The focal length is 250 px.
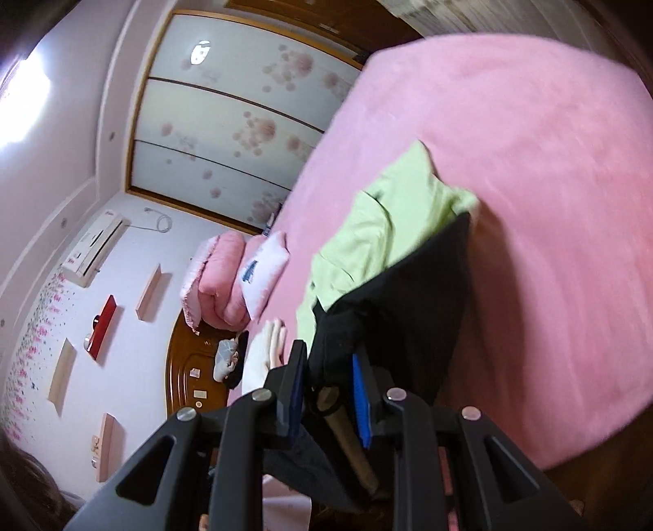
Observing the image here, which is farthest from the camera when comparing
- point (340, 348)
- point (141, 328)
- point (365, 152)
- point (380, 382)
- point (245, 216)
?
point (245, 216)

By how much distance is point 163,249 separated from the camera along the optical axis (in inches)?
78.29

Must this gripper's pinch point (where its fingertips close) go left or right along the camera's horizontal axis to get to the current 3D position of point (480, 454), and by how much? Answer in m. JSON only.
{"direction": "right", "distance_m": 0.040}

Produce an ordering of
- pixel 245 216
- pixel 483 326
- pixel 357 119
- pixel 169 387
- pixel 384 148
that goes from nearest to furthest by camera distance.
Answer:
pixel 483 326
pixel 384 148
pixel 357 119
pixel 169 387
pixel 245 216

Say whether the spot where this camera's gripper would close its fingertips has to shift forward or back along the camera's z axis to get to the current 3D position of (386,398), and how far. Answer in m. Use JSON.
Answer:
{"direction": "back", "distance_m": 0.055}

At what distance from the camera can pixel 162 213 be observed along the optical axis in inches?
86.58

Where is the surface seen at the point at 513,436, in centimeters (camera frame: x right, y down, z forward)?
(16.1, 13.5, 14.1)

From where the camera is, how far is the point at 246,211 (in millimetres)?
2577

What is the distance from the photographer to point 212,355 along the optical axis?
5.083ft

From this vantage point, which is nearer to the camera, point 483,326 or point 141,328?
point 483,326

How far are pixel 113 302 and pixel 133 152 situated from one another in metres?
1.65

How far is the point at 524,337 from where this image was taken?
0.17 meters

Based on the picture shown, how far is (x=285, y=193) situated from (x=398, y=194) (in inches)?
86.79

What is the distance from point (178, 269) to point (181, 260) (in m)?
0.12

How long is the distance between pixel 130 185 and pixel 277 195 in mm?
1809

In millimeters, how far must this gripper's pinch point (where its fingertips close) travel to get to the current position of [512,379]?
174

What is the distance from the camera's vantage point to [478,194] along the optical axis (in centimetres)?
25.8

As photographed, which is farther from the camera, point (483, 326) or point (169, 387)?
point (169, 387)

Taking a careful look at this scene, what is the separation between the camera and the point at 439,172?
1.102 ft

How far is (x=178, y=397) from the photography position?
4.099ft

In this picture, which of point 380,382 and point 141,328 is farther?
point 141,328

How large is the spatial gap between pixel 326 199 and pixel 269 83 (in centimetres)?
157.7

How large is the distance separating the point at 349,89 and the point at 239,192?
148.4cm

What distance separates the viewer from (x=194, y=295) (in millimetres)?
1366

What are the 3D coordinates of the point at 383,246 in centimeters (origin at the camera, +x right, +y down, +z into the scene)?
(9.6, -6.1, 42.6)

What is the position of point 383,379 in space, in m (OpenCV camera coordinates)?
(0.021, 0.036, 0.086)

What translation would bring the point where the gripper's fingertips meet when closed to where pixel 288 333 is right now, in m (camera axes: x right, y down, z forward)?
(-0.129, 0.133, 0.668)
